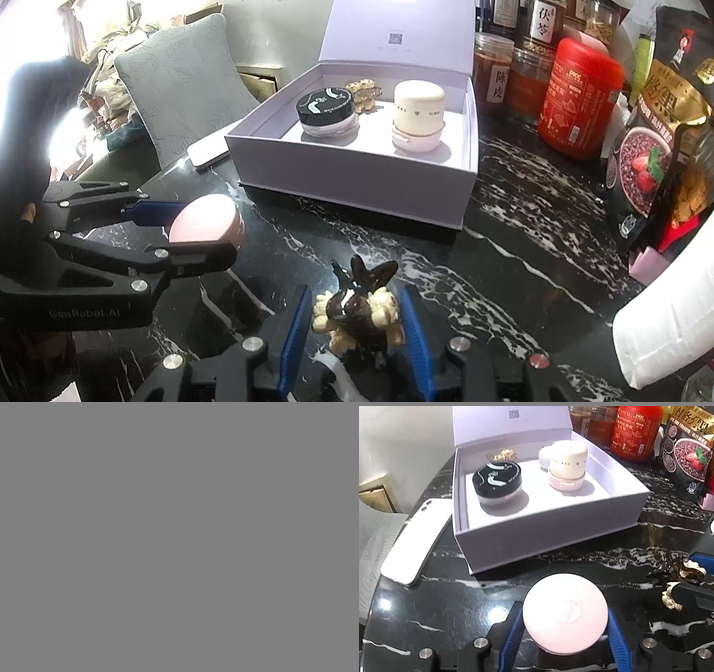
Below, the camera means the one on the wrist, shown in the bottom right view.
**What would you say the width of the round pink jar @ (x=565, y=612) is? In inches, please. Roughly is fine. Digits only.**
2

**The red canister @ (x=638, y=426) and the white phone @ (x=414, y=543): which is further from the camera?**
red canister

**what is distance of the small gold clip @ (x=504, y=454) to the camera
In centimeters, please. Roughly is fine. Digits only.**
27

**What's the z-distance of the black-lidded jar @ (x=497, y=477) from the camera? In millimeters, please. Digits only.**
223

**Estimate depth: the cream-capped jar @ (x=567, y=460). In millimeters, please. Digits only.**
240

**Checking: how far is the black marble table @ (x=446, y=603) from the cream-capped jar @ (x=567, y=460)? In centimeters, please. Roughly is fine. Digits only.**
23

